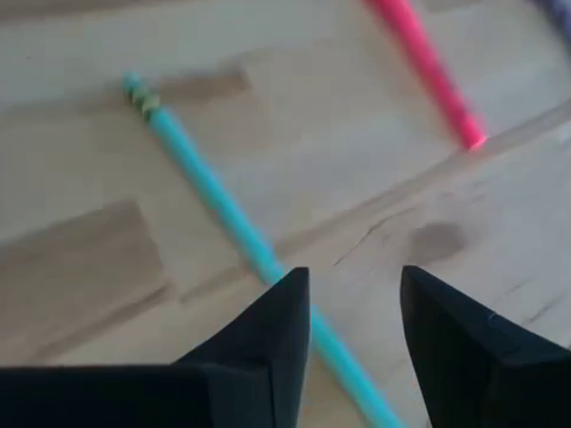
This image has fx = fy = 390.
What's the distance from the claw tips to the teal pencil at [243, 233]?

Measured from the fingertips, the teal pencil at [243, 233] is 5.1 cm away.

